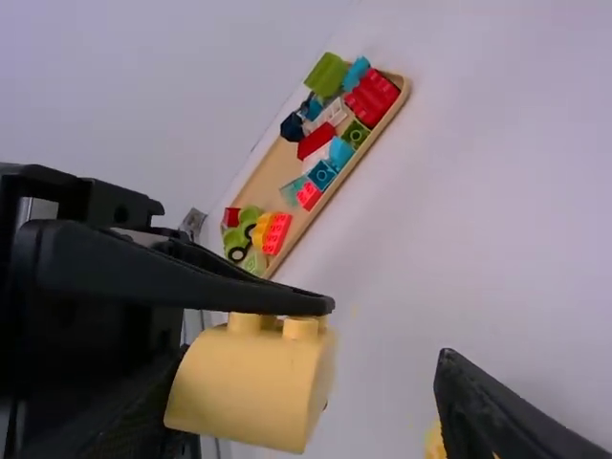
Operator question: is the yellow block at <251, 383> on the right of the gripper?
No
